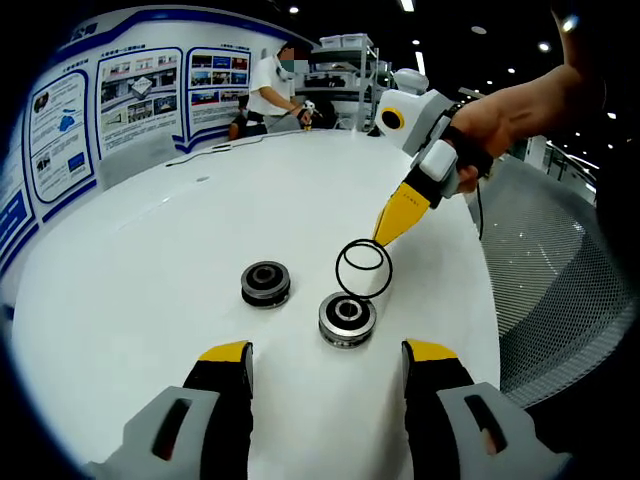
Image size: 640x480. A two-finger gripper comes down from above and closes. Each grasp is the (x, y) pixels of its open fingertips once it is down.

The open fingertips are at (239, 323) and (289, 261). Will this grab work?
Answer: Yes

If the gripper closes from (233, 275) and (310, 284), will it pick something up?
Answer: Yes

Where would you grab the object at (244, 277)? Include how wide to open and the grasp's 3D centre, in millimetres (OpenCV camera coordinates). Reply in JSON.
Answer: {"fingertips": [[230, 295], [301, 281]], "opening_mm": 65, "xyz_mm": [-50, 38, 176]}

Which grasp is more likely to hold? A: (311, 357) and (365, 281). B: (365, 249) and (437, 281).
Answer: A

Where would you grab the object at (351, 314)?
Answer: [[316, 288], [399, 337]]

